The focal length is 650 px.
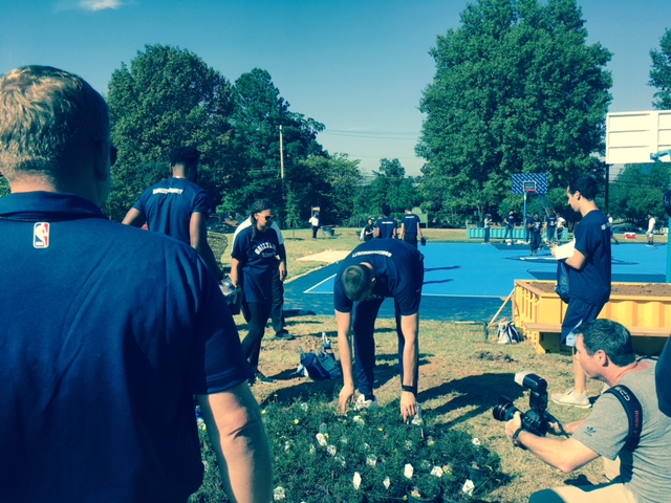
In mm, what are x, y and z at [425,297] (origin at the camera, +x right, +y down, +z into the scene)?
(2094, 1065, 15203)

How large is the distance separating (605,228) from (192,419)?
18.4 ft

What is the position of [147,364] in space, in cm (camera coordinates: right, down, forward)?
(-43, 26, 148)

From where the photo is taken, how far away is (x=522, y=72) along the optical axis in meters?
51.3

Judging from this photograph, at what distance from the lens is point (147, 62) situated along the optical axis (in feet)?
169

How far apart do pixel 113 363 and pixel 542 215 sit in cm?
5053

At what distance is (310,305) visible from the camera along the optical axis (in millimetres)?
14016

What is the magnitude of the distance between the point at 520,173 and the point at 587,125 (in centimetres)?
661

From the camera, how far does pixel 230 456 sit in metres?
1.59

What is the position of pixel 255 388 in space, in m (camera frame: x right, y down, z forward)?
(-0.89, 1.52, 7.22)

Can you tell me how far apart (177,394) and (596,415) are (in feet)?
7.90

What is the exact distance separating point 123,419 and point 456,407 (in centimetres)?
557

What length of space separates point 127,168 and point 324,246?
899 inches

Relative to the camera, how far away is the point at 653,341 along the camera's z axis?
29.8ft

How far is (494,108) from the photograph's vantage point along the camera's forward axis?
5184 cm

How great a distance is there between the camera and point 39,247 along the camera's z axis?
143 centimetres

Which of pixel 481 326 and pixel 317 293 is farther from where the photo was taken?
pixel 317 293

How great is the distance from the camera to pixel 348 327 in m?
5.51

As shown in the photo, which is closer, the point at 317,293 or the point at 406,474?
the point at 406,474

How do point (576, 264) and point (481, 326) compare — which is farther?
point (481, 326)

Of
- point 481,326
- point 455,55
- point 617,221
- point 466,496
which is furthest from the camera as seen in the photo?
point 617,221

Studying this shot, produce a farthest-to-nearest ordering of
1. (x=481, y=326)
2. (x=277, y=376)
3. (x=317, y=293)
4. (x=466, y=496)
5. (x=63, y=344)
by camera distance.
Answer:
(x=317, y=293)
(x=481, y=326)
(x=277, y=376)
(x=466, y=496)
(x=63, y=344)

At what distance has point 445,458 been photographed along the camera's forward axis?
16.2 feet
